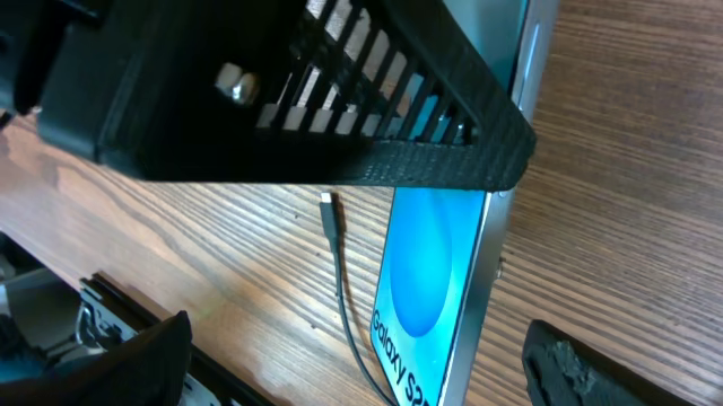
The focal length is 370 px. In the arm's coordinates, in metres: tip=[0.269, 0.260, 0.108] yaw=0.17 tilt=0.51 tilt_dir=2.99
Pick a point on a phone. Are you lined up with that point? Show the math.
Phone: at (443, 220)
Going straight down, the gripper lands at: (404, 281)
Gap right in the picture ≈ 0.014 m
Gap up in the picture ≈ 0.026 m
Picture right, in the arm's axes = (cos(yaw), sin(yaw)) = (cos(0.17), sin(0.17)) = (0.986, 0.169)
Picture up, in the arm's axes = (-sin(yaw), cos(yaw)) = (-0.169, 0.986)
Move = gap right × picture right + gap up × picture up = 0.014 × (0.986, 0.169) + 0.026 × (-0.169, 0.986) = (0.009, 0.028) m
Target = tip + move = (0.269, 0.260) + (0.009, 0.028) = (0.278, 0.288) m
Length of the move = √(0.009² + 0.028²) = 0.029 m
Lined up (within 0.02 m)? 0.029 ≥ 0.02, so no
